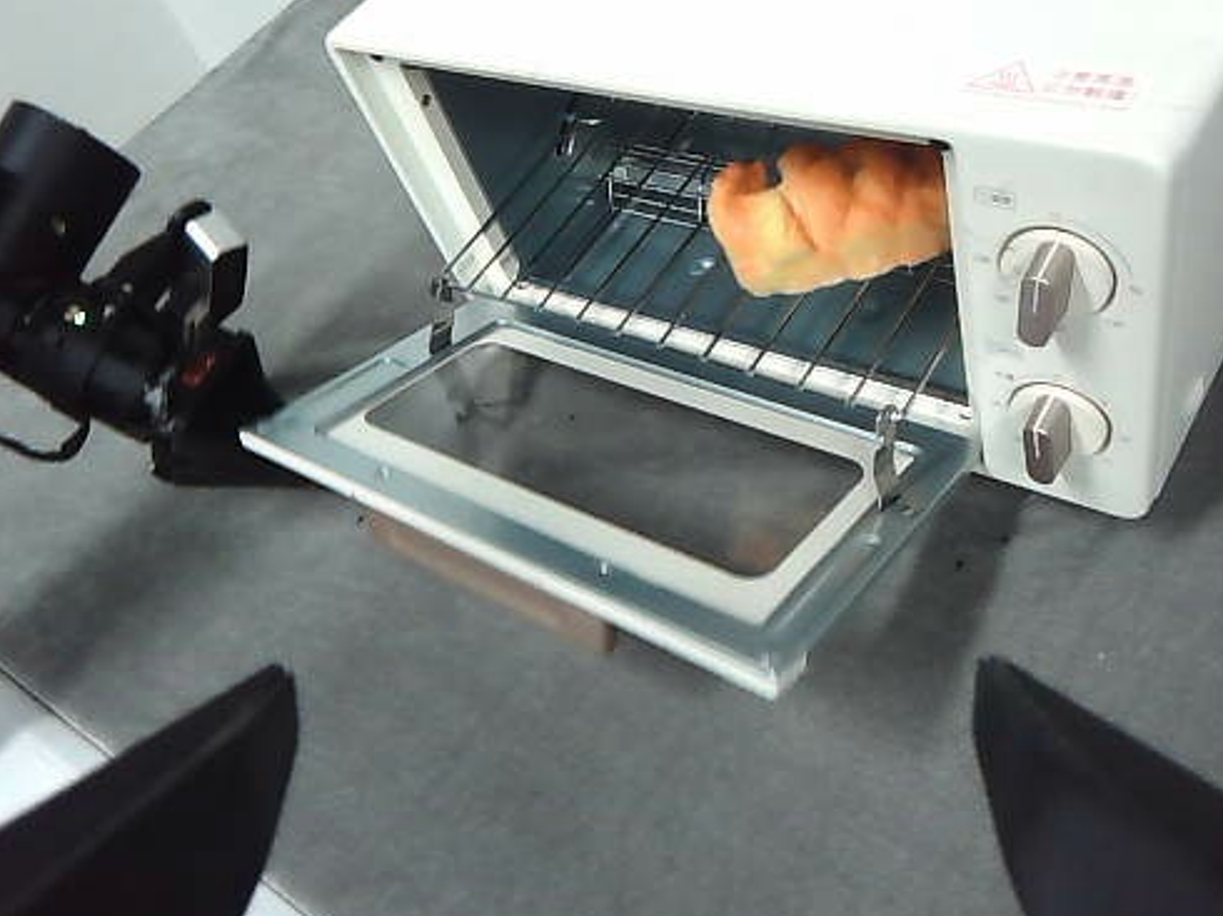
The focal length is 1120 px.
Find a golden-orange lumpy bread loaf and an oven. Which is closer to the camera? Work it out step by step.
Golden-orange lumpy bread loaf: at (854, 208), depth: about 43.0 cm
Oven: at (700, 458), depth: about 55.1 cm
Comparison: 43.0 < 55.1
Answer: golden-orange lumpy bread loaf
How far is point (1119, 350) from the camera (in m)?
0.372
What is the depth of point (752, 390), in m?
0.526
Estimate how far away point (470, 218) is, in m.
0.575
